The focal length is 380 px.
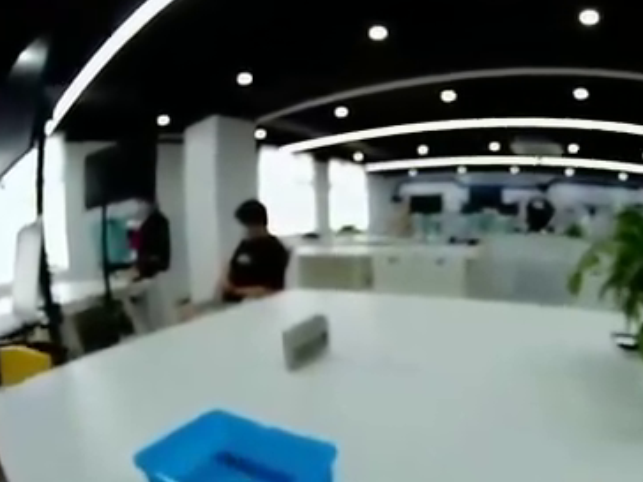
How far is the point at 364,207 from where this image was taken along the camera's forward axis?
554.4cm

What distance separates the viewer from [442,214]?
200.75 inches

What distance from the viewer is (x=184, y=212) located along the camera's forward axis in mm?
4775

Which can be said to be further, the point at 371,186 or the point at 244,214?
the point at 371,186

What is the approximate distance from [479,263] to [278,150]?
440.8cm

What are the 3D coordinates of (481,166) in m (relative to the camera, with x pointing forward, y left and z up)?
(4.863, -2.162, 1.115)

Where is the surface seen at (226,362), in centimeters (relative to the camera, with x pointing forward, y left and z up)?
(68.0, 18.8, -22.4)

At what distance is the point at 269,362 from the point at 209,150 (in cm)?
379.3

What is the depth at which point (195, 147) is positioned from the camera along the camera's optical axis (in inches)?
164.77

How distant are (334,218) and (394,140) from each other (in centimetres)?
142.2

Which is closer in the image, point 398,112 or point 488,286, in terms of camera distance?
point 488,286

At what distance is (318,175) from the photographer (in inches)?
223.17

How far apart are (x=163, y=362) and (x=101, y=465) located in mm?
367

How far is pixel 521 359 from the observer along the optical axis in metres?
0.571

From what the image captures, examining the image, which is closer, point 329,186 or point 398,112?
point 398,112

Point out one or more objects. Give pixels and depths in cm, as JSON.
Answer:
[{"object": "container", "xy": [239, 477], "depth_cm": 31.8}]

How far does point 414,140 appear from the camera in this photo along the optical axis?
203.09 inches

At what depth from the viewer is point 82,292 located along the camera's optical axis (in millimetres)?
2029
